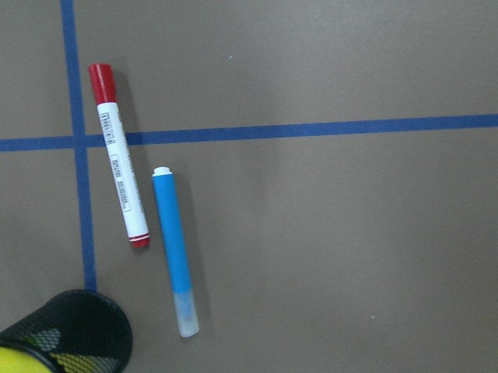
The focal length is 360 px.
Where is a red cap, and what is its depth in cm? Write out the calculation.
Position in the image: (101, 71)
Edges: (98, 62), (106, 101)
Size in pixels = √((106 − 98)² + (101 − 62)²) = 40 px
True size ≈ 3.0 cm
Distance from the camera = focal length × true size ÷ size in pixels = 360 × 3.0 ÷ 40 = 27.0 cm
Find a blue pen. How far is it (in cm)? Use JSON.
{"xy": [163, 179], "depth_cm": 26.1}
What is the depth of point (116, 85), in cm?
28.4
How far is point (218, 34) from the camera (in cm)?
28.1
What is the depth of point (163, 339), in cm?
28.9
